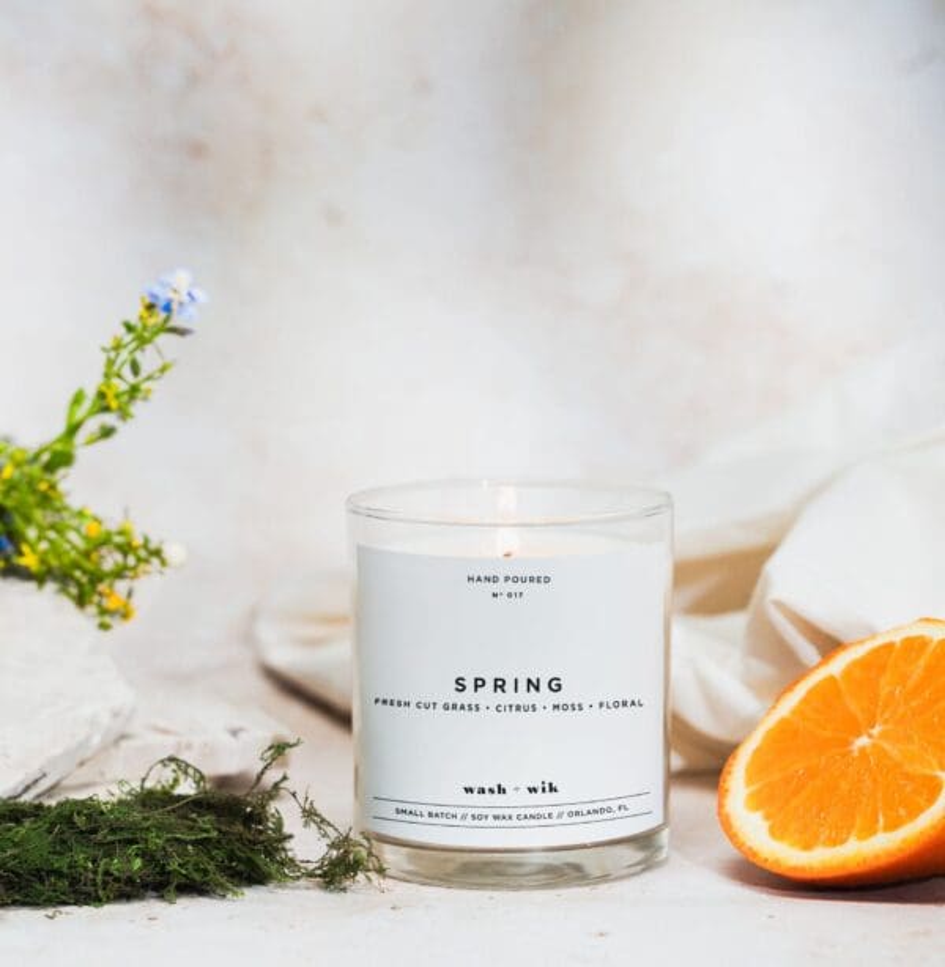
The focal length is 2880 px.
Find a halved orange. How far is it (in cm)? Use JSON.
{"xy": [848, 766], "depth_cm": 67.6}
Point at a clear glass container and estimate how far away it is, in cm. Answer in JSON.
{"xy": [512, 679], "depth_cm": 67.1}
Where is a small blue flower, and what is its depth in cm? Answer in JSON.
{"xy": [175, 295], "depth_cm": 80.7}
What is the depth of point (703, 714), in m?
0.788
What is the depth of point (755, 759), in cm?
69.5
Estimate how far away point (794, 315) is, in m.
0.997
